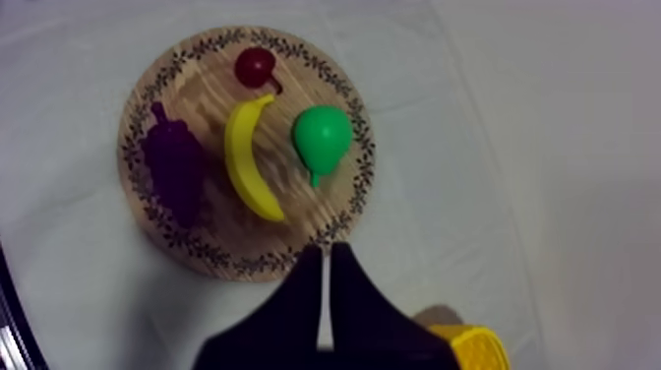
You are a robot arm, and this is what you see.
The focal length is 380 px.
Query: Estimate the camera's range to the banana located at <248, 157>.
[a] 860 millimeters [b] 81 millimeters [c] 178 millimeters [d] 392 millimeters
Result: d
Query: Which is closer: the spot at pixel <483, 180>, the spot at pixel <270, 26>?
[a] the spot at pixel <270, 26> [b] the spot at pixel <483, 180>
Result: a
Query: Need depth of the spot at pixel <385, 42> from the camera.
[a] 516 millimeters [b] 748 millimeters
Result: a
Query: For the spot at pixel <124, 316> and the spot at pixel <605, 156>, which is farther from the camera?
[a] the spot at pixel <605, 156> [b] the spot at pixel <124, 316>
Result: a
Query: Is the spot at pixel <289, 218> more than 300 millimeters from where the picture was taken?
[a] No [b] Yes
Result: b
Query: distance from the spot at pixel <483, 180> to the banana located at <248, 157>?
[a] 562 millimeters [b] 356 millimeters
Result: b
Query: please estimate depth for the spot at pixel <319, 109>
[a] 202 millimeters [b] 411 millimeters
Result: b
